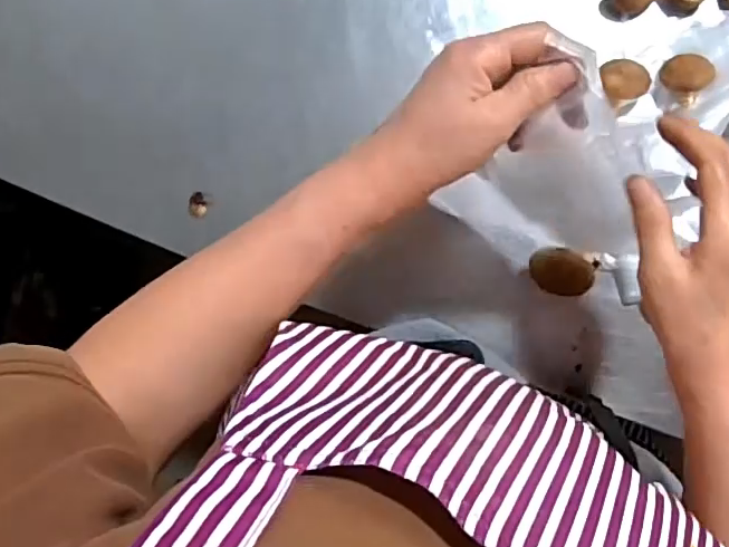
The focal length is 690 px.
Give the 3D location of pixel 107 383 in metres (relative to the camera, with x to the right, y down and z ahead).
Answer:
(-0.137, 0.054, 0.339)

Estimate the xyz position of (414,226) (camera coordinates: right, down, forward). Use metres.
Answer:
(0.045, -0.043, 0.624)

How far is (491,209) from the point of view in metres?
0.593

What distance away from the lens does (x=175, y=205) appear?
66.1 centimetres

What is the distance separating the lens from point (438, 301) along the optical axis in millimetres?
629

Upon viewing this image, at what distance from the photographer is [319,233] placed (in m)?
0.366

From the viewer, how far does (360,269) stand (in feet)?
2.112

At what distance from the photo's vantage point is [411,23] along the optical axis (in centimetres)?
60.3

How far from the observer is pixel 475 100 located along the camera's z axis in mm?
358

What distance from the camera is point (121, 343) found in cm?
34.4

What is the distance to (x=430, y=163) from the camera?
0.367 m
